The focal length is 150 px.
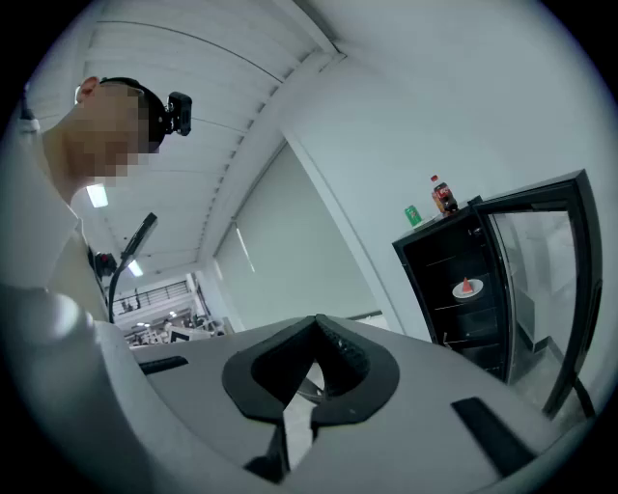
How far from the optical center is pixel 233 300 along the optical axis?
3030 mm

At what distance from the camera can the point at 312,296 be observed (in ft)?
5.399

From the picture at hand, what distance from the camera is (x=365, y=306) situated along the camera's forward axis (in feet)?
4.273

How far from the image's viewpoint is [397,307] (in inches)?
38.08

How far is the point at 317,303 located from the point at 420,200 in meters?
1.425

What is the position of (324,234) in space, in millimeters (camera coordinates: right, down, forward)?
(76, -117, 1414)

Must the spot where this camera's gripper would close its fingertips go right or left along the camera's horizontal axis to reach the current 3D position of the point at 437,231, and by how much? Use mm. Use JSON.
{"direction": "right", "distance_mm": 453}

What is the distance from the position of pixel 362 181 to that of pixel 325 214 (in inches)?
19.50

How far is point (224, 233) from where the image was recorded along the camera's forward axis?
104.60 inches

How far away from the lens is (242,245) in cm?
232.6

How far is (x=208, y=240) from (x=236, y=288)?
116.0cm

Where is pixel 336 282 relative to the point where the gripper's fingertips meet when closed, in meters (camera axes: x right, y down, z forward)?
(0.201, 0.302, 1.327)

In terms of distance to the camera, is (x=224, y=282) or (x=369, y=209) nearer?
(x=369, y=209)

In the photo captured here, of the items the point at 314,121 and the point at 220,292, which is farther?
the point at 220,292

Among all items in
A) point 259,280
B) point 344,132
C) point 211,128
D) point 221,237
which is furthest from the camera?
point 221,237

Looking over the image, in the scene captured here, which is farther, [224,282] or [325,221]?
[224,282]

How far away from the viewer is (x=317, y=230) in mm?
1453

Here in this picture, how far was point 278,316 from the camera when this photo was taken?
2116 mm

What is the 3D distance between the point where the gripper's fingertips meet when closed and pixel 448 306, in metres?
0.777

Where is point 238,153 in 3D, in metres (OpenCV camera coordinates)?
(-1.039, -1.224, 1.587)

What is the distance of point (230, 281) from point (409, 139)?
364.2cm

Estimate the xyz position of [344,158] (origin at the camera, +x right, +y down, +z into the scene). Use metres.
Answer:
(0.205, -0.672, 1.001)

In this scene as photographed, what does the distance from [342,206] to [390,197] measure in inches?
14.21

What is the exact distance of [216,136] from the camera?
1.271 meters

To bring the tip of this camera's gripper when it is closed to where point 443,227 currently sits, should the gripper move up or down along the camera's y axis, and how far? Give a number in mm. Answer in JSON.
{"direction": "up", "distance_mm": 125}

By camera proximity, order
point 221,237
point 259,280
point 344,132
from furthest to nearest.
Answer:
point 221,237, point 259,280, point 344,132

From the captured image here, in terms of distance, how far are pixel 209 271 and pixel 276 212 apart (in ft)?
10.297
